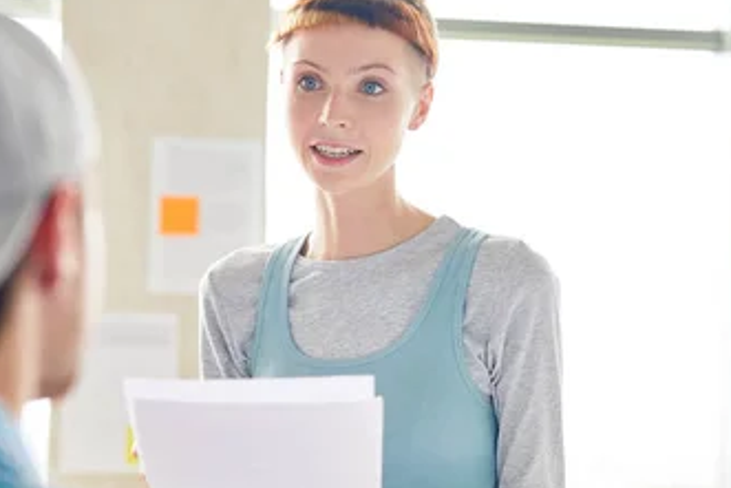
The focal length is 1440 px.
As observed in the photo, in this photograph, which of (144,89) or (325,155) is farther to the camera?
(144,89)

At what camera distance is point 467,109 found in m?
3.38

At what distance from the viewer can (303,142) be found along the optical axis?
5.67 ft

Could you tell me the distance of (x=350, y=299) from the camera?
1.69 metres

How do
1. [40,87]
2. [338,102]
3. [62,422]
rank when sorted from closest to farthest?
[40,87] → [338,102] → [62,422]

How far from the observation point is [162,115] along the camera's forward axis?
119 inches

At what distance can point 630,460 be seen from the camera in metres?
3.34

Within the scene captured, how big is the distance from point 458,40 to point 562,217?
0.48 meters

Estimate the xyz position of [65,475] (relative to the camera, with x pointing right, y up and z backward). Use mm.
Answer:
(-610, -471, -2948)

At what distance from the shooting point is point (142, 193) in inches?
119

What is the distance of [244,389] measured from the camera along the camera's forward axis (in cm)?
140

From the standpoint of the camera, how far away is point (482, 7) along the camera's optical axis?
134 inches

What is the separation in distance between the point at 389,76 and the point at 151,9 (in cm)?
142

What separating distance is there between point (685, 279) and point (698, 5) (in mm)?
669

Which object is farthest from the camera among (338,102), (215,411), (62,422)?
(62,422)

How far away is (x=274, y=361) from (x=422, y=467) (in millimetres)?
216

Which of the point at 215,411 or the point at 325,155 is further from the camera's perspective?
the point at 325,155

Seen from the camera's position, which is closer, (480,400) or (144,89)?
(480,400)

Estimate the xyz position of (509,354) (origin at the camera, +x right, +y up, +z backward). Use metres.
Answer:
(0.16, -0.12, -1.62)

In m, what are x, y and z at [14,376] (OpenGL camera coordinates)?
(-0.16, -0.06, -0.65)

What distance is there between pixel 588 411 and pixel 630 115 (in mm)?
718

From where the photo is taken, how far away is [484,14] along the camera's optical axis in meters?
3.41

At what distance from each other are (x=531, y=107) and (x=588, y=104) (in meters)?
0.14
